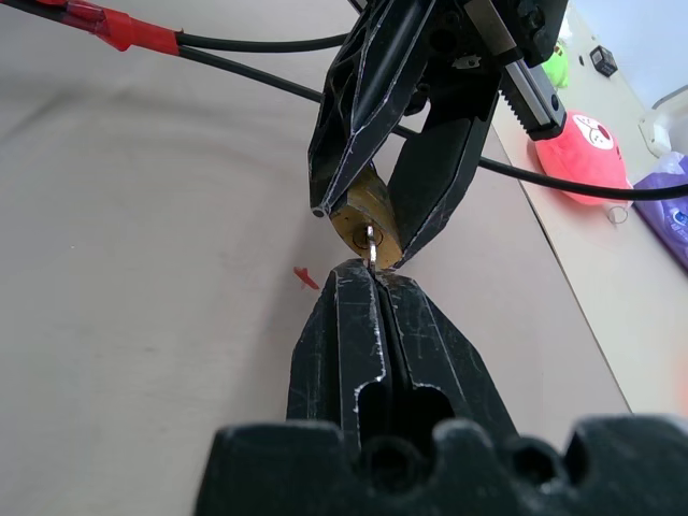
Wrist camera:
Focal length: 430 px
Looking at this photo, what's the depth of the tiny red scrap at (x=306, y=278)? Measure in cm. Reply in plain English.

Along the camera's viewing axis, the tiny red scrap at (x=306, y=278) is 20.9 cm out.

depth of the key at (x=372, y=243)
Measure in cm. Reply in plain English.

The camera sees the key at (x=372, y=243) at a depth of 11.7 cm.

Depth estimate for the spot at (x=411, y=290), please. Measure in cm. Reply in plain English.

The spot at (x=411, y=290) appears at a camera distance of 8.3 cm.

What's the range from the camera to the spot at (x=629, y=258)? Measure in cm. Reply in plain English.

The camera sees the spot at (x=629, y=258) at a depth of 37.1 cm.

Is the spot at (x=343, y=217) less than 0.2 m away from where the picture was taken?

yes

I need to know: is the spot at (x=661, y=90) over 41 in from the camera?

no

